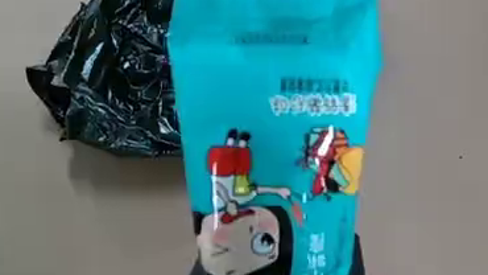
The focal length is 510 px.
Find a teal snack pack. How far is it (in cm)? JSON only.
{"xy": [276, 68], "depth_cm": 11.3}
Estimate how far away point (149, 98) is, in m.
0.60
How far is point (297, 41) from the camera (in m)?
0.11
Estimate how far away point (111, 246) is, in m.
0.55
